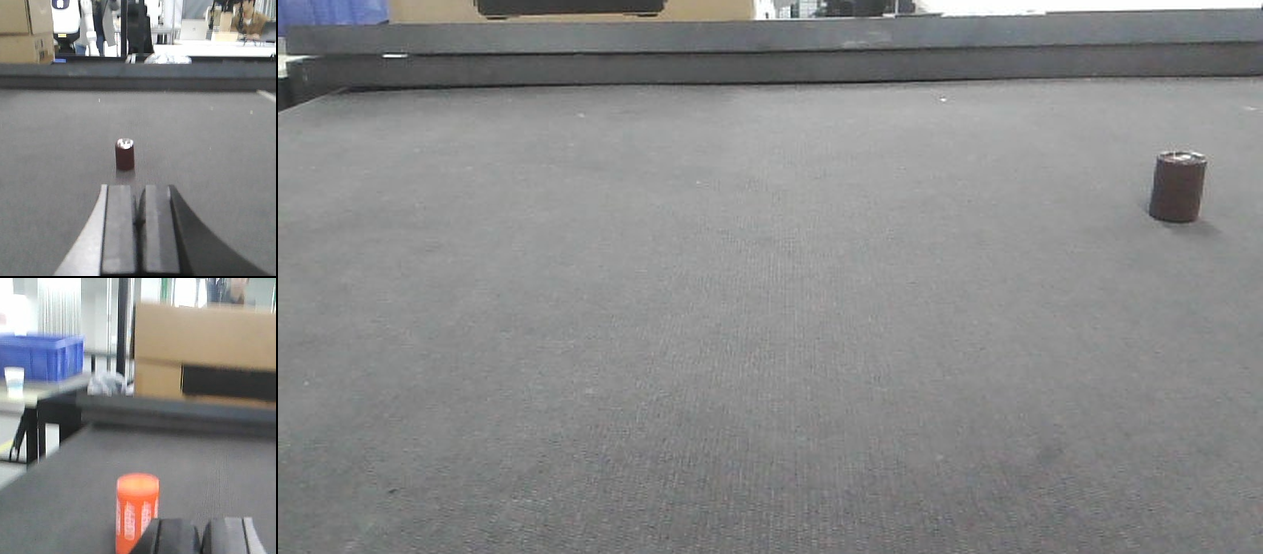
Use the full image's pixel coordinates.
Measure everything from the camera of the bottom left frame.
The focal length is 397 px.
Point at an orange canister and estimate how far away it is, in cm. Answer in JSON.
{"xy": [137, 515], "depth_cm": 41.2}
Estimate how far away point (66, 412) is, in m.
1.290
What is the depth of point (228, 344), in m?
0.900
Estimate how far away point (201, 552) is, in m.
0.097
